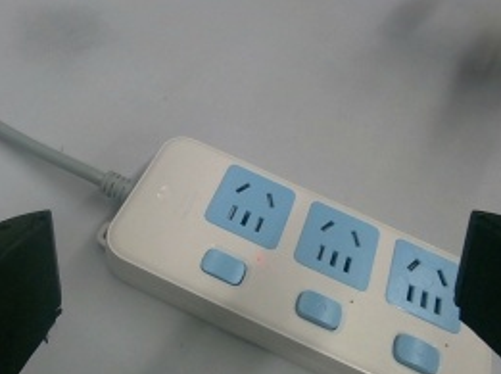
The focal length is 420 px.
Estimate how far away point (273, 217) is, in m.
0.184
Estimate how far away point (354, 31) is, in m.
0.319
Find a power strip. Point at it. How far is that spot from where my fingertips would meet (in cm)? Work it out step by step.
Where the fingertips would meet: pixel (256, 221), depth ~ 11.2 cm
Power strip: pixel (292, 263), depth ~ 17.4 cm
Ahead = object depth - fingertip depth = 17.4 - 11.2 = 6.2 cm
Right of the fingertips ~ 2.1 cm
Down from the fingertips ~ 2.1 cm
Total distance = sqrt(ahead**2 + right**2 + down**2) = sqrt(6.2**2 + 2.1**2 + 2.1**2) = 6.9 cm
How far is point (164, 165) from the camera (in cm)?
19.1
